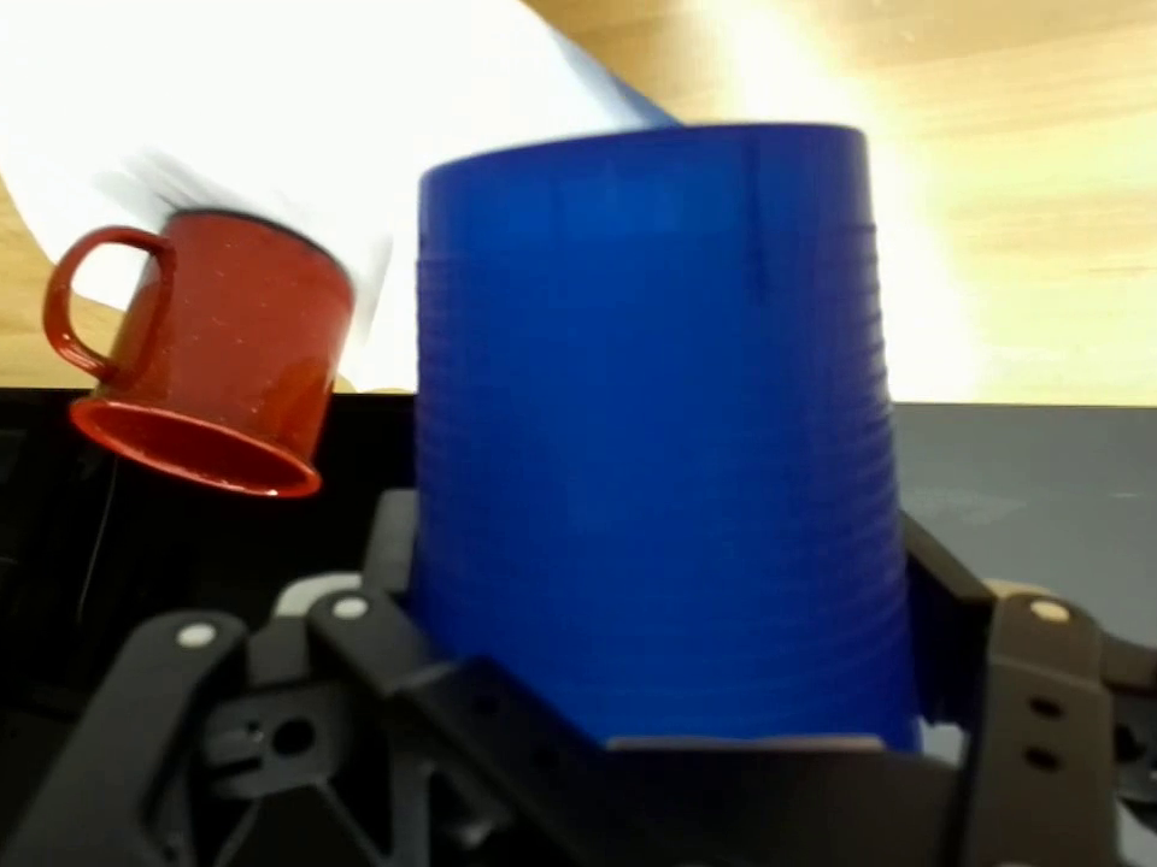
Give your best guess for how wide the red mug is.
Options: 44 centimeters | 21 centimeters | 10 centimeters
10 centimeters
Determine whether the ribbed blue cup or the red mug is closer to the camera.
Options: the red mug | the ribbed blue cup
the ribbed blue cup
